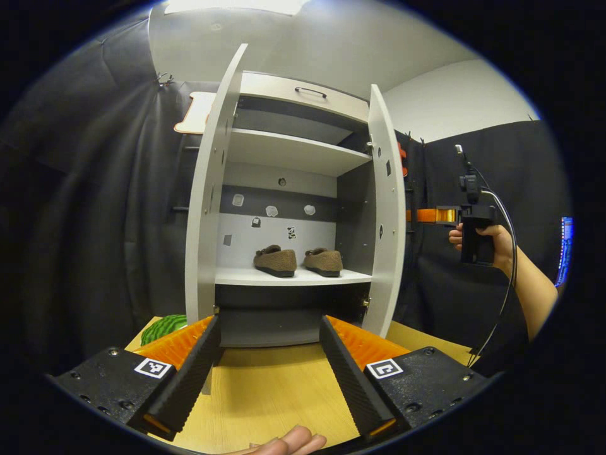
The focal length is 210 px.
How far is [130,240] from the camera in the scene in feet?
1.836

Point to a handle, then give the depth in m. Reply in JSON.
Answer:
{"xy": [312, 90], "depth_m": 0.553}

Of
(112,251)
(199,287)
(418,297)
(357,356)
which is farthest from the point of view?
(418,297)

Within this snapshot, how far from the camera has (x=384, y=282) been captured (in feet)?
1.585

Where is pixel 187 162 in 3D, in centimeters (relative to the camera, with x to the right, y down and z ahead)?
(-47.4, -31.6, 70.6)

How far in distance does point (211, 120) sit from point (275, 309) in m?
0.712

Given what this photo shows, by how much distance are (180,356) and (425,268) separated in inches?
44.80

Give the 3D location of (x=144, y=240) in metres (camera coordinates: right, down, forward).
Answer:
(-0.630, 0.057, 0.625)

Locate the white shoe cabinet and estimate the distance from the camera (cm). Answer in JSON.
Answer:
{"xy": [283, 151], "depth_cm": 62.8}

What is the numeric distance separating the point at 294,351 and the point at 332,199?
2.249ft

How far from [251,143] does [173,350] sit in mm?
628

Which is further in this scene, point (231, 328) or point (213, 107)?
point (231, 328)

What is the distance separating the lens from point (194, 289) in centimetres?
19.0

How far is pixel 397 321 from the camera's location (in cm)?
91.6

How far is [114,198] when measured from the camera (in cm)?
47.7

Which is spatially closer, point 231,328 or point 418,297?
point 231,328

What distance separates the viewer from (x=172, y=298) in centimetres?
68.7

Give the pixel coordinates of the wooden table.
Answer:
(259, 391)

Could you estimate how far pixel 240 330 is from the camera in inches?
19.46

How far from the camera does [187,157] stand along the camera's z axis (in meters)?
0.704
